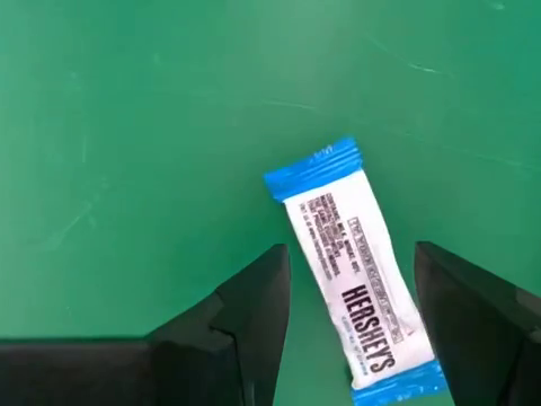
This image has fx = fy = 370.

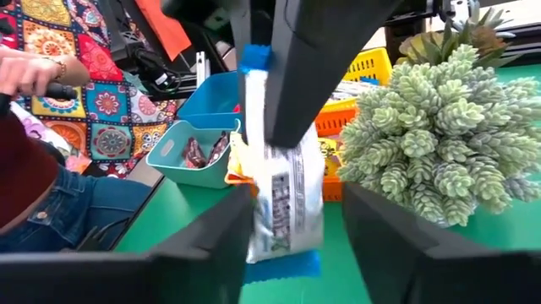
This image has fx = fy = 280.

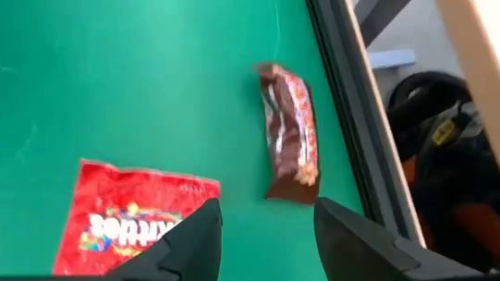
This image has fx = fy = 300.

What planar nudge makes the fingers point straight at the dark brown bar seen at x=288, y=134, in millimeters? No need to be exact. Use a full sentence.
The alignment correction needed for the dark brown bar seen at x=288, y=134 in the gripper's own frame is 20 millimeters right and 11 millimeters up.
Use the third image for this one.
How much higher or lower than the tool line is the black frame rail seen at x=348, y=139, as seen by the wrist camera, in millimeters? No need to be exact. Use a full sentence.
In the gripper frame, the vertical correction needed to align with the black frame rail seen at x=348, y=139 is 1 millimeter up.
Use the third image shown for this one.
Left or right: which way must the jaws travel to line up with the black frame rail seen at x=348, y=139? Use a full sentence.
In the photo, the black frame rail seen at x=348, y=139 is found to the right of the gripper.
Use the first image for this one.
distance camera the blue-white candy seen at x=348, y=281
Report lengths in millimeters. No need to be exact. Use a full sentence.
Relative to the camera, the blue-white candy seen at x=348, y=281 sits at a depth of 129 millimeters.
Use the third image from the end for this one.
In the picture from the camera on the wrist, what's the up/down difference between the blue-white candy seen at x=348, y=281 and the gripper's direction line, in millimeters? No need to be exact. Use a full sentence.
According to the wrist camera, the blue-white candy seen at x=348, y=281 sits relative to the claw's center line at 16 millimeters down.
